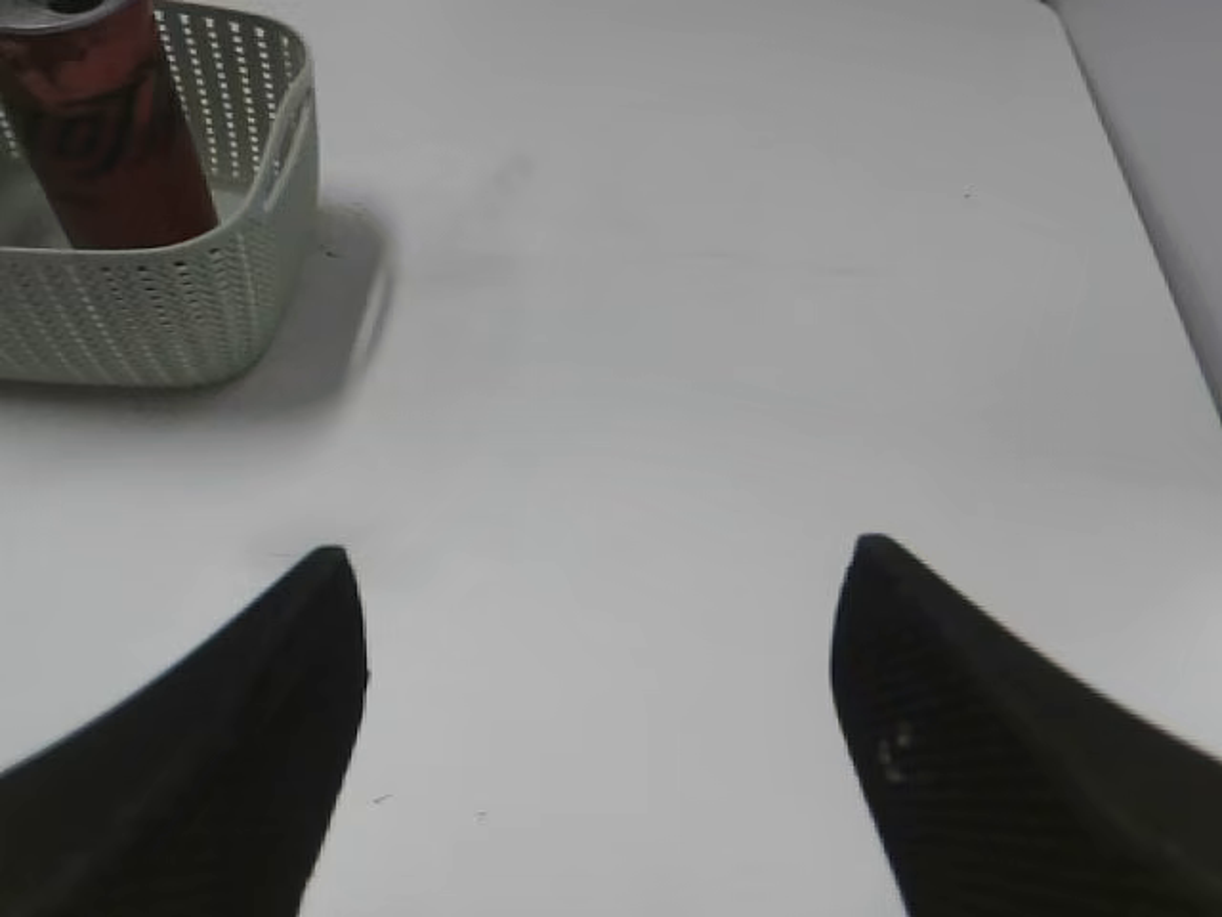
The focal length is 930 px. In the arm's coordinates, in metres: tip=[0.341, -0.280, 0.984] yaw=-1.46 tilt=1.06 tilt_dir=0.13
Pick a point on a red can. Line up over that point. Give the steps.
Red can: at (86, 86)
Spot straight below the gripper: (623, 898)
Error right in the image ≈ -0.167 m
Error up in the image ≈ 0.224 m
Image right, in the arm's axes = (cos(yaw), sin(yaw)) = (cos(-1.46), sin(-1.46)) = (0.111, -0.994)
Image up, in the arm's axes = (-sin(yaw), cos(yaw)) = (0.994, 0.111)
Move = error right · image right + error up · image up = -0.167 · (0.111, -0.994) + 0.224 · (0.994, 0.111) = (0.204, 0.191) m
Target = tip + move = (0.341, -0.280) + (0.204, 0.191) = (0.545, -0.089) m
Length of the move = √(0.204² + 0.191²) = 0.279 m
Lined up before moving (within 0.02 m)? 0.279 ≥ 0.02, so no
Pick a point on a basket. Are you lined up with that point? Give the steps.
Basket: at (184, 314)
Spot straight below the gripper: (623, 898)
Error right in the image ≈ -0.151 m
Error up in the image ≈ 0.185 m
Image right, in the arm's axes = (cos(yaw), sin(yaw)) = (cos(-1.46), sin(-1.46)) = (0.111, -0.994)
Image up, in the arm's axes = (-sin(yaw), cos(yaw)) = (0.994, 0.111)
Move = error right · image right + error up · image up = -0.151 · (0.111, -0.994) + 0.185 · (0.994, 0.111) = (0.167, 0.171) m
Target = tip + move = (0.341, -0.280) + (0.167, 0.171) = (0.508, -0.109) m
Length of the move = √(0.167² + 0.171²) = 0.239 m
Lined up (within 0.02 m)? 0.239 ≥ 0.02, so no
